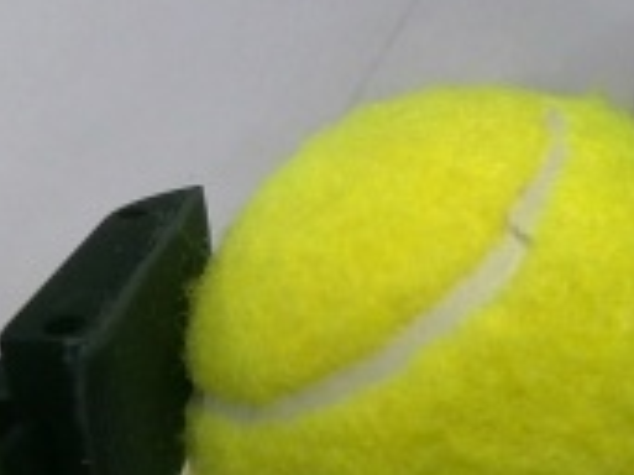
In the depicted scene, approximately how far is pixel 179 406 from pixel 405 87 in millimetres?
217

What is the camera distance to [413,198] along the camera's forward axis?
64 millimetres

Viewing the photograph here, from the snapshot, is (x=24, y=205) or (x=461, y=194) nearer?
(x=461, y=194)

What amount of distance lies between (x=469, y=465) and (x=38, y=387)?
0.039 meters

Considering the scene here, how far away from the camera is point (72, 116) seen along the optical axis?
0.857 feet

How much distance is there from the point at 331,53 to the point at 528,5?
0.306 ft

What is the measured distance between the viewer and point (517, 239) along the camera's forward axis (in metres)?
0.059

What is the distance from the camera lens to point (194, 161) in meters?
0.254

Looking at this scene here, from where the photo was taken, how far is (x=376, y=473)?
0.202ft

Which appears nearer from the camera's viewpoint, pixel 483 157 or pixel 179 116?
pixel 483 157

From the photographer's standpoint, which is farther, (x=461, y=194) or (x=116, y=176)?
(x=116, y=176)

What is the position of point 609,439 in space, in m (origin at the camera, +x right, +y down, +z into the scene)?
(0.022, 0.015, 0.057)

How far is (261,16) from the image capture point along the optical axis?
1.005 ft

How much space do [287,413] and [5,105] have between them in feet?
0.721

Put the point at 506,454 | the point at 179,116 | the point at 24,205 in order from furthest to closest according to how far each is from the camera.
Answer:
the point at 179,116, the point at 24,205, the point at 506,454

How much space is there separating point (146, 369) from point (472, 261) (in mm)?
36

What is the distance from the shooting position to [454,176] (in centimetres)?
6.5

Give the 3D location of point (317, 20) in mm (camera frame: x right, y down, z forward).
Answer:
(1, -79, 308)

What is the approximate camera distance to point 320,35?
0.993 feet

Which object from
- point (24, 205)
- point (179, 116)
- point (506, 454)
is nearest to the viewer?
point (506, 454)

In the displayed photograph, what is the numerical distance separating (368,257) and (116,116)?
0.701 ft

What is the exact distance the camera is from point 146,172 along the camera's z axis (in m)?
0.249

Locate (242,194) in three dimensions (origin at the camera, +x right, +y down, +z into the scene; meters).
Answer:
(-0.021, -0.012, 0.247)
